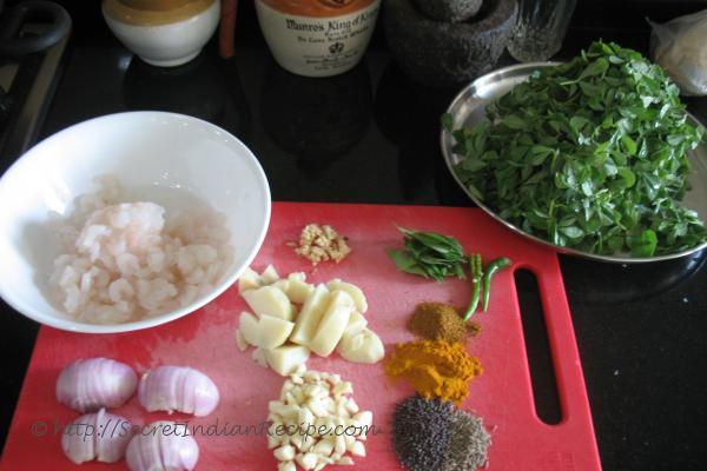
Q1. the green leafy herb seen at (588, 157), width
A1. Maybe 7.2 inches.

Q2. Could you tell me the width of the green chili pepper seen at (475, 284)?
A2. I'd say 0.3 inches.

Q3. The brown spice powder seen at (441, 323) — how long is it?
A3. close to 2.0 inches

